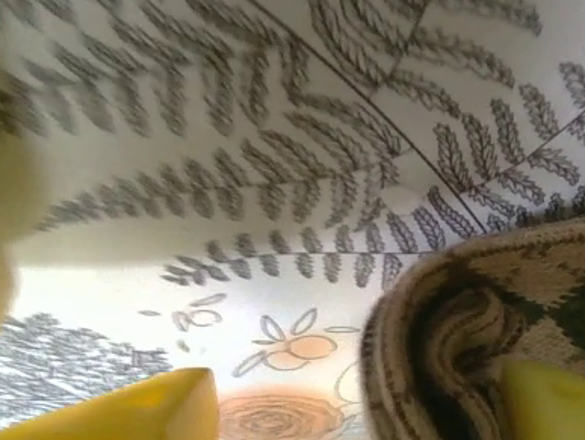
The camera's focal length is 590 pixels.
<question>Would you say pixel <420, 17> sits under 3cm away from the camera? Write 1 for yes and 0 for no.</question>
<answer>0</answer>
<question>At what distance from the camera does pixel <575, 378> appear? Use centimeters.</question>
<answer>8.1cm.</answer>
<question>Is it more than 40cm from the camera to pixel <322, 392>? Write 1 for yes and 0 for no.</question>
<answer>0</answer>
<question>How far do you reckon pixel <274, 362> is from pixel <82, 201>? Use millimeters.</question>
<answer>60mm.</answer>
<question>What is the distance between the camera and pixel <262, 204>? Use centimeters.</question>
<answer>8.9cm.</answer>
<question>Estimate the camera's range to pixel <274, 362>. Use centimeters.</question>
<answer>13.1cm.</answer>
